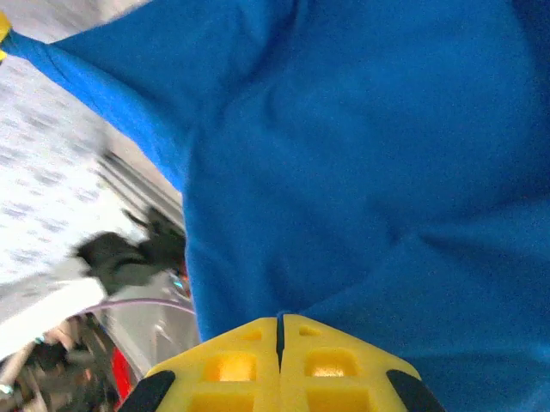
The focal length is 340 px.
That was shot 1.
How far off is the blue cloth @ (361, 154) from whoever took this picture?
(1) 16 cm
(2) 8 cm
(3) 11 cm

(1) 16 cm

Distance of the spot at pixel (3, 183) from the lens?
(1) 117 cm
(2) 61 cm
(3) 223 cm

(2) 61 cm

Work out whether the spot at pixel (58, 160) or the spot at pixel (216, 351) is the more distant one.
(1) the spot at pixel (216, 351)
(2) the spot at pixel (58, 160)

(2) the spot at pixel (58, 160)

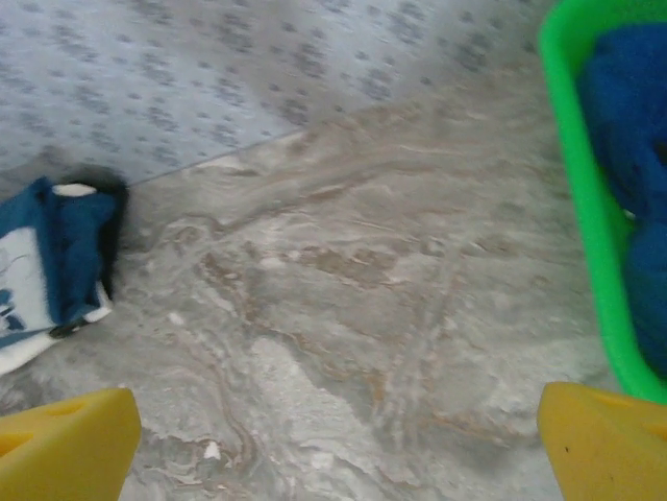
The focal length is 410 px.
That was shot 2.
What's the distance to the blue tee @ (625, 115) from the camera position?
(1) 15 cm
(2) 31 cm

(2) 31 cm

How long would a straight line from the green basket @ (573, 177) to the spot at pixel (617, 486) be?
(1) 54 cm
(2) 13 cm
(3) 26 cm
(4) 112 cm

(3) 26 cm

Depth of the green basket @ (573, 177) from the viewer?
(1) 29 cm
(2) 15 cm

(1) 29 cm

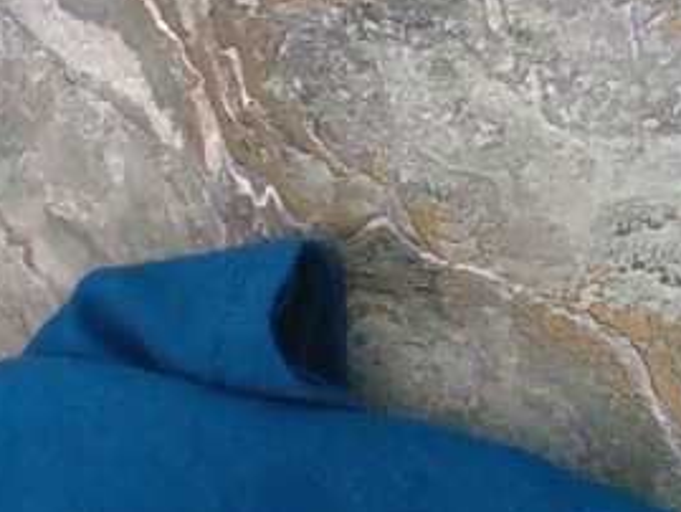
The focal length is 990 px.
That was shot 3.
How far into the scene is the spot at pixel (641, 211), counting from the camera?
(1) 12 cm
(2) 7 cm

(1) 12 cm

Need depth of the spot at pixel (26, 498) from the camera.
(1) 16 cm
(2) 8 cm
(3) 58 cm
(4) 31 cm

(1) 16 cm

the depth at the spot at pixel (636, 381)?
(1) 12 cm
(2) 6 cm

(1) 12 cm

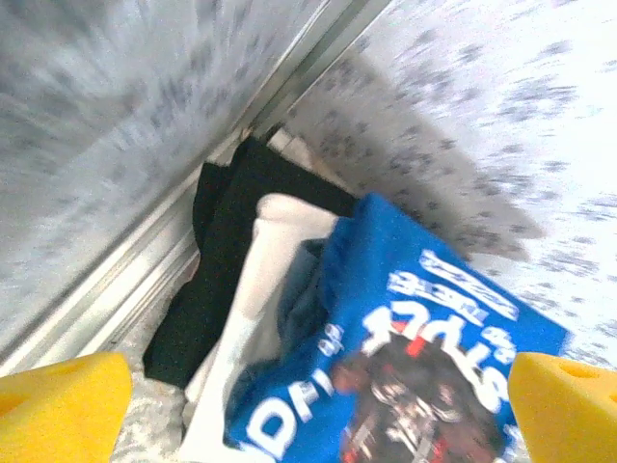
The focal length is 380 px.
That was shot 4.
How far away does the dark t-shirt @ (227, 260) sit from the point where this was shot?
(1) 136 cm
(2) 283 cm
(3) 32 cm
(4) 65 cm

(3) 32 cm

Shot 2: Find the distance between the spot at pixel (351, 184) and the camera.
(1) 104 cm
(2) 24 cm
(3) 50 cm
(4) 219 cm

(3) 50 cm

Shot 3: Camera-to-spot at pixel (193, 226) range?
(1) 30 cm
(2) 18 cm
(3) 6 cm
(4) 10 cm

(2) 18 cm

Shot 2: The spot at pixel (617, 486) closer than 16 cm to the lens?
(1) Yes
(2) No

(1) Yes

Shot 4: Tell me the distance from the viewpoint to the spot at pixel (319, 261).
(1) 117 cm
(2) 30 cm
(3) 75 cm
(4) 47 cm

(2) 30 cm

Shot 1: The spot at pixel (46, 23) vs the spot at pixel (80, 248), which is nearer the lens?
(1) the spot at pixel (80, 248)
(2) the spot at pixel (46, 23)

(1) the spot at pixel (80, 248)

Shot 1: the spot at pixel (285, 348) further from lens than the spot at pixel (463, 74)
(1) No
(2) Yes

(1) No

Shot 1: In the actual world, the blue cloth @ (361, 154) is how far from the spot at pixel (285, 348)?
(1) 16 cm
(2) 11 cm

(2) 11 cm

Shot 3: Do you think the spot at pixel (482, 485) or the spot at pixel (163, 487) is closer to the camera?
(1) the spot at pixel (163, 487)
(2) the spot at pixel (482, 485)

(2) the spot at pixel (482, 485)

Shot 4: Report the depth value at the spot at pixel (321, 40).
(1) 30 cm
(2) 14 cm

(1) 30 cm

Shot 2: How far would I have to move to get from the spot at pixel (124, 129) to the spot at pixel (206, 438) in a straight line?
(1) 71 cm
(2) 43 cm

(2) 43 cm

